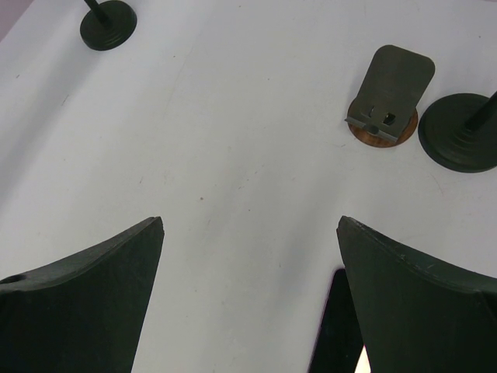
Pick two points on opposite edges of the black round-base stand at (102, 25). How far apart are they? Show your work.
Actual size ≈ 10.7 cm
Edge pixels: (81, 25), (135, 25)
Size in the image = 135 - 81 = 54 px
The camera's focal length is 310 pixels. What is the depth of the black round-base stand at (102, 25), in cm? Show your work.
Distance = focal length · actual size / size in the image = 310 · 10.7 / 54 = 61.4 cm
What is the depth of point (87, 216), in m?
0.464
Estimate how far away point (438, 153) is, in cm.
39.1
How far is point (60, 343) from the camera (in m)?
0.072
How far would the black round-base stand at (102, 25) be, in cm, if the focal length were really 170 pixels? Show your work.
Distance = focal length · actual size / size in the image = 170 · 10.7 / 54 = 33.7 cm
